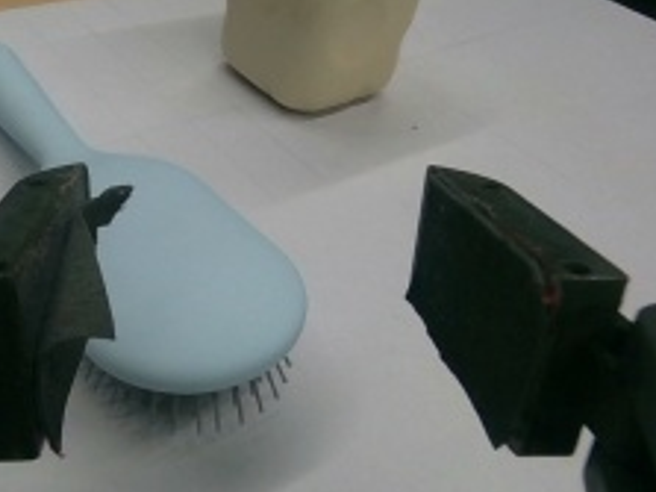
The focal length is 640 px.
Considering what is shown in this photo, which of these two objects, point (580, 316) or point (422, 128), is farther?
point (422, 128)

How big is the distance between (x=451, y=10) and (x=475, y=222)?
0.447m

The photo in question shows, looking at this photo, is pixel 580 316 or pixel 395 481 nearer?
pixel 580 316

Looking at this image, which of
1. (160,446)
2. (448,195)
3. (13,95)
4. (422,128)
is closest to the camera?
(448,195)

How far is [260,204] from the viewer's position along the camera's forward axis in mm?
286

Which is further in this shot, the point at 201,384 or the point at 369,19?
the point at 369,19

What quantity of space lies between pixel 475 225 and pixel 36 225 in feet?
0.208

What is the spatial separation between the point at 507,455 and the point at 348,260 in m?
0.096

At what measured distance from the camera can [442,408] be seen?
0.228 metres

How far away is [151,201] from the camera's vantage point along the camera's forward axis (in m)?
0.209

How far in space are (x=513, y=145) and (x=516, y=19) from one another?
190 millimetres

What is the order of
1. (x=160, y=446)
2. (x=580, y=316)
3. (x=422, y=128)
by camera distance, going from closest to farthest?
(x=580, y=316) → (x=160, y=446) → (x=422, y=128)

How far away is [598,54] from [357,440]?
1.296 ft

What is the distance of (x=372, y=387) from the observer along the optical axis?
8.93 inches

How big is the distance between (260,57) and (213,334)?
203 mm

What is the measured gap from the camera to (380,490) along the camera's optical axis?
19.9 cm

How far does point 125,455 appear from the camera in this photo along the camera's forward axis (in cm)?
18.4

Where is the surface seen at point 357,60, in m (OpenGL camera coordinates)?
(0.014, 0.095, -0.337)

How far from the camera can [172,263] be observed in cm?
18.9

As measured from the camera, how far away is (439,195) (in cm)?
10.8

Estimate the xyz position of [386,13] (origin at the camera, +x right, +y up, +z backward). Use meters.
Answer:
(0.028, 0.115, -0.327)

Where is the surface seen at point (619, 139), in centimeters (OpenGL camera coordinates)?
(16.6, 6.1, -40.3)

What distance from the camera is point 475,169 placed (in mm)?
347
